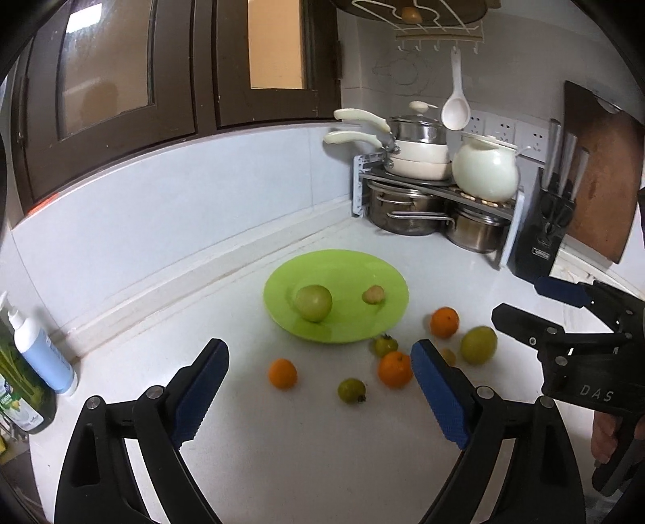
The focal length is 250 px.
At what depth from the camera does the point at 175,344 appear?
0.305m

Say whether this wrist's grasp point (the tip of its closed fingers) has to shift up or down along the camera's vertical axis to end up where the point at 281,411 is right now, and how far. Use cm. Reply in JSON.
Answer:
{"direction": "down", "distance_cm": 11.2}

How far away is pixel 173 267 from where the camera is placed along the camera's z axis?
0.372 metres

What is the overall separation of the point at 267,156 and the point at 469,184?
396 millimetres

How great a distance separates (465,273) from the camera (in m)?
0.427

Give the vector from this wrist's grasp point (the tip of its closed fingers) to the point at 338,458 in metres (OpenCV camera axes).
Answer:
(0.018, 0.141, 0.055)

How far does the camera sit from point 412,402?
0.231 metres

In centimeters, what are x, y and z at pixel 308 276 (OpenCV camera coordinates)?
(-1.9, 0.6, 42.2)

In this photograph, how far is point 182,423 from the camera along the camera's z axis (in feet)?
0.198

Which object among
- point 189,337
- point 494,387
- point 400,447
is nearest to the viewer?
point 400,447

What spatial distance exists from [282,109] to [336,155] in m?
0.169

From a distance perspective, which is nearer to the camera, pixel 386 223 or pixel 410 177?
pixel 410 177

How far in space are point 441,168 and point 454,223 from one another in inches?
5.00

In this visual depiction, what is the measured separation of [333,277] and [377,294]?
0.096 m

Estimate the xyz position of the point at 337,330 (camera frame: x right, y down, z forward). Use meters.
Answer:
(0.023, 0.073, 0.313)

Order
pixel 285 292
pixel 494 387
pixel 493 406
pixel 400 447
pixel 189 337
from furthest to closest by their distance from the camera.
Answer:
pixel 285 292 → pixel 189 337 → pixel 494 387 → pixel 400 447 → pixel 493 406

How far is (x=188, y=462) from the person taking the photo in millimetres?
171

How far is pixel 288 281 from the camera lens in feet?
1.315

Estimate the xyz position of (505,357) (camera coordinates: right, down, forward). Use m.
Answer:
(0.257, 0.116, 0.257)

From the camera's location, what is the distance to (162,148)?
29.7cm

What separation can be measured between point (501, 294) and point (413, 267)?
18.3 cm

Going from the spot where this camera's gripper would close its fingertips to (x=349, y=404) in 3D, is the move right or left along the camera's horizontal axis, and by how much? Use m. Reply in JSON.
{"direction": "right", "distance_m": 0.032}

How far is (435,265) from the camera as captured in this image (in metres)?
0.452

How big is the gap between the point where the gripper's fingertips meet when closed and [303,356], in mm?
178

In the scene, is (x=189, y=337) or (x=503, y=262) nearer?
(x=189, y=337)

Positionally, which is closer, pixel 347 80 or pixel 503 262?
pixel 503 262

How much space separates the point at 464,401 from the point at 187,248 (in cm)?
42.9
